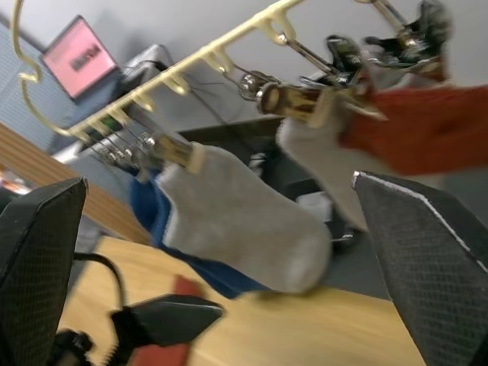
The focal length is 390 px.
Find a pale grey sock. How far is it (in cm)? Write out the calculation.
Position in the image: (229, 219)
Edges: (225, 262), (259, 178)
Size in pixels = sqrt((259 - 225)^2 + (262 - 178)^2) = 91 px
Real size: about 7.8 cm
Distance from the camera = focal length * real size / size in pixels = 390 * 7.8 / 91 = 33.4 cm
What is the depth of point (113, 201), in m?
0.616
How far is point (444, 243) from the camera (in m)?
0.070
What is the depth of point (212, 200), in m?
0.306
